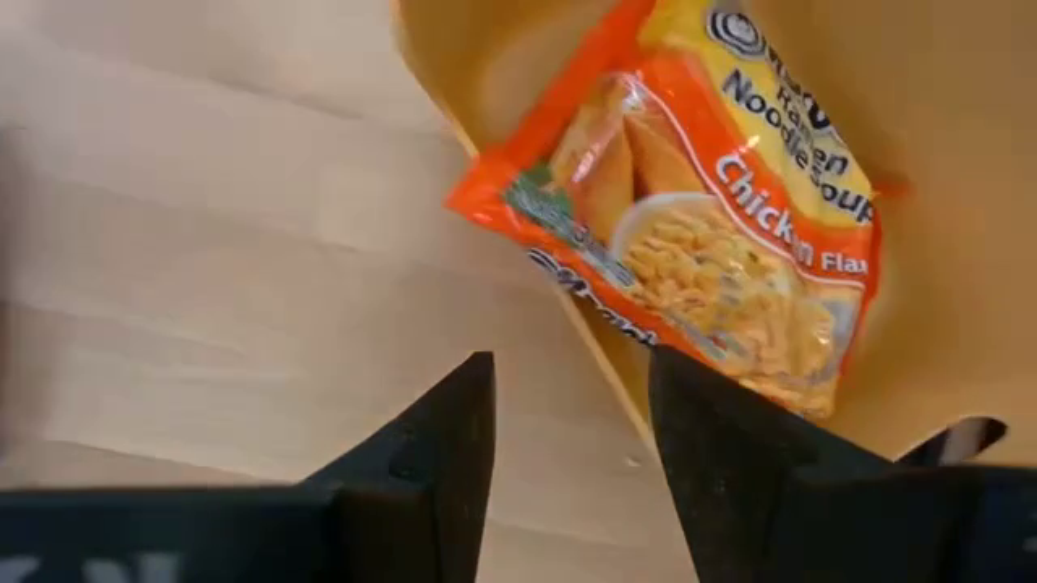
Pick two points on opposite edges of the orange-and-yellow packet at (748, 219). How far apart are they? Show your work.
Actual size ≈ 12.5 cm
Opposite edges: (555, 81), (866, 303)
Size in the image = sqrt((866 - 555)^2 + (303 - 81)^2) = 382 px
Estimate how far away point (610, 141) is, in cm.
14.9
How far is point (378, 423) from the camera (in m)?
0.203
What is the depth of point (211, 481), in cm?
19.9
